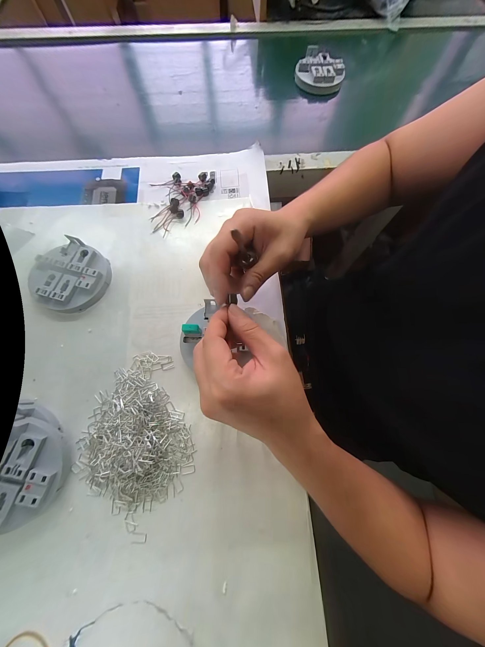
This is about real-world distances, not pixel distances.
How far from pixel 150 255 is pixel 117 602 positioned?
15.71 inches

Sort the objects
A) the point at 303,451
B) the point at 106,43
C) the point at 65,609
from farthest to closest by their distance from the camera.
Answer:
the point at 106,43, the point at 65,609, the point at 303,451

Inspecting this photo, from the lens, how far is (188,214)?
35.8 cm

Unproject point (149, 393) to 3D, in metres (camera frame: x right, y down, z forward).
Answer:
(-0.117, 0.088, 0.273)

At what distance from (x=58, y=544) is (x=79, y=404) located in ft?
0.458

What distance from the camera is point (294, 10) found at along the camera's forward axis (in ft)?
1.717

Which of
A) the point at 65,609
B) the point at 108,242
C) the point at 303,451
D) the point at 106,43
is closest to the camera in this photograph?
the point at 303,451

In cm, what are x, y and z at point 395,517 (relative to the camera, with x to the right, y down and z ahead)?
(14.2, 17.9, 20.1)

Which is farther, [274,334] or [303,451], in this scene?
[274,334]

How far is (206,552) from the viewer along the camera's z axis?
0.760ft

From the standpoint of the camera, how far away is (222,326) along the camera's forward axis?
0.612 feet

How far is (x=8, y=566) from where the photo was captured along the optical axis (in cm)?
22.3

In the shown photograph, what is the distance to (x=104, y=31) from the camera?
1.704 feet

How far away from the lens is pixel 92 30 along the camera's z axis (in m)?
0.518

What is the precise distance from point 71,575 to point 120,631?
70mm

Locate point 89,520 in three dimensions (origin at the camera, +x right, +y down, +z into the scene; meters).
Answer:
(-0.166, 0.214, 0.237)

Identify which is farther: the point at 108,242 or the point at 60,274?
the point at 108,242

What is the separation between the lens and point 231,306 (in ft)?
0.660

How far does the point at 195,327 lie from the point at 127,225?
0.225 metres

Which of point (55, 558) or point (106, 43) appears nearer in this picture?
point (55, 558)

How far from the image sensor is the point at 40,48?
0.532 m

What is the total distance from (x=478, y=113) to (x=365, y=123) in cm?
82.0

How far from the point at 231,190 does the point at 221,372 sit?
13.44 inches
